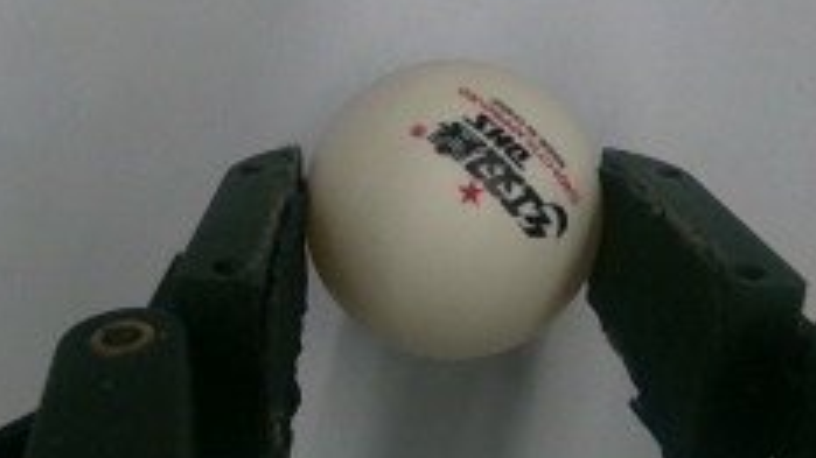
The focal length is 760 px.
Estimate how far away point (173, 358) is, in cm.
6.5
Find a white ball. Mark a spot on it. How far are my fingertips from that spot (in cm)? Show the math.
Where the fingertips would meet: pixel (450, 211), depth ≈ 11.4 cm
White ball: pixel (453, 211), depth ≈ 7.9 cm
Forward = object depth - fingertip depth = 7.9 - 11.4 = -3.5 cm
Right of the fingertips ≈ -0.3 cm
Down from the fingertips ≈ -0.2 cm
Distance = sqrt(forward^2 + right^2 + down^2) = sqrt((-3.5)^2 + (-0.3)^2 + (-0.2)^2) = 3.5 cm
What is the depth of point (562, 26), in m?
0.143
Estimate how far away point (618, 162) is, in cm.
9.4
